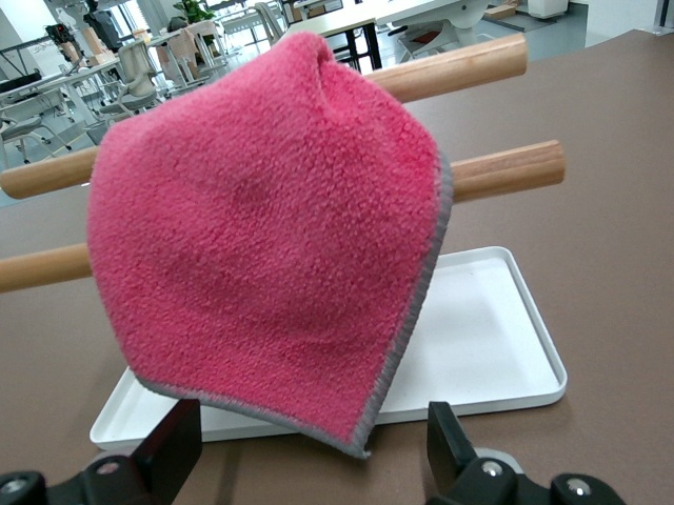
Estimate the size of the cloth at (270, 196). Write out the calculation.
Physical size ≈ 13.7 cm
Edge pixels: (203, 402), (322, 39)
Size in pixels = √((322 - 203)² + (402 - 39)²) = 382 px
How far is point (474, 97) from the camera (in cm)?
49.1
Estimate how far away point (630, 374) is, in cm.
17.1
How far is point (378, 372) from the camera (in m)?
0.138
